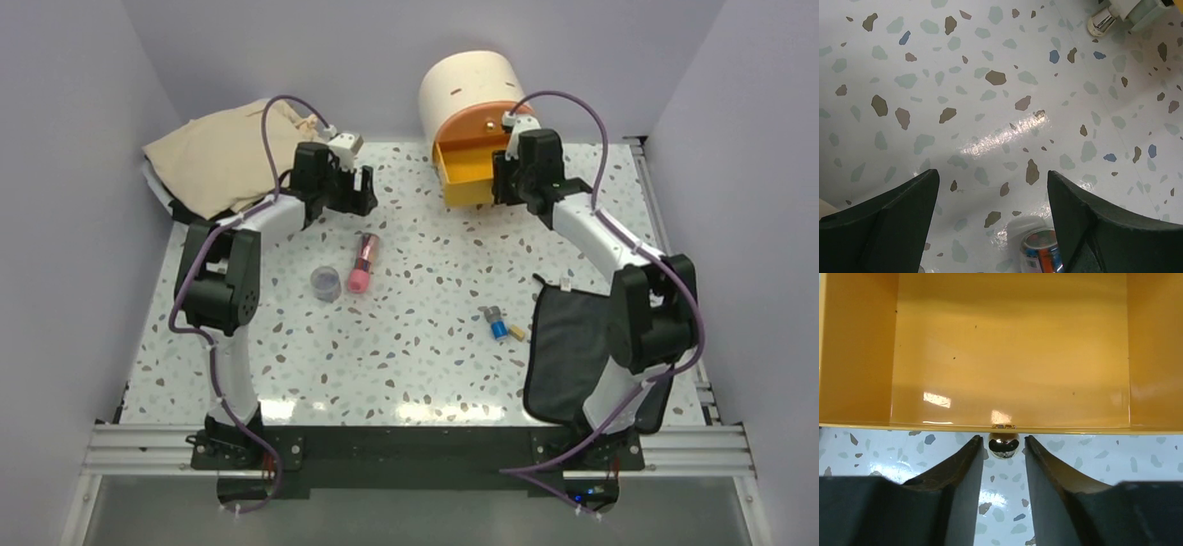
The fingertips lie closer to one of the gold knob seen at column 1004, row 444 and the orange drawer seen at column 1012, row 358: the gold knob.
